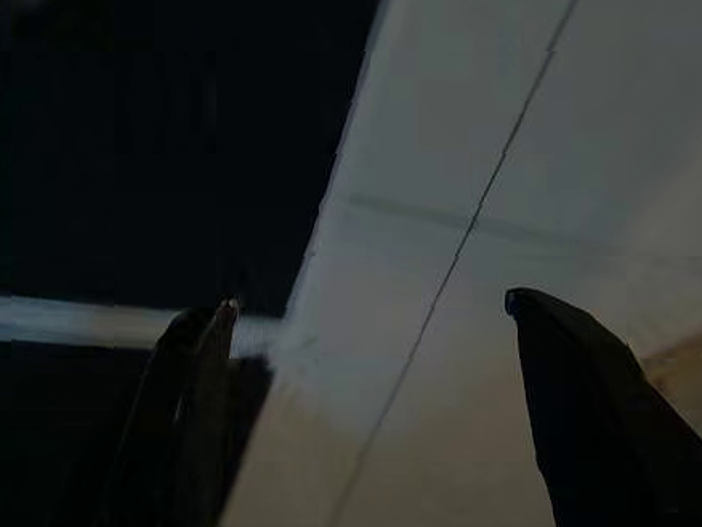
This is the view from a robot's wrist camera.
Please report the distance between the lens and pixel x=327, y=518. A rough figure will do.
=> Its depth is about 87 cm.
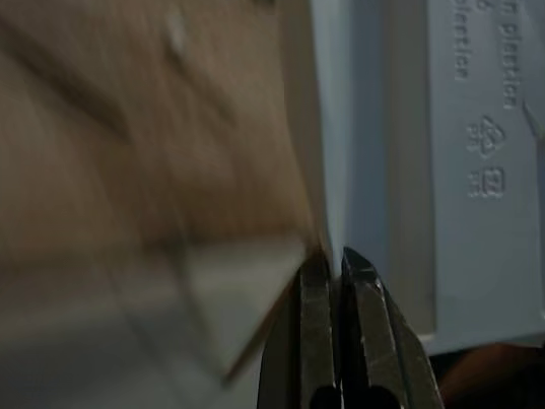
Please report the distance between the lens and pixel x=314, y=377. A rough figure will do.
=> Its depth is about 7 cm.
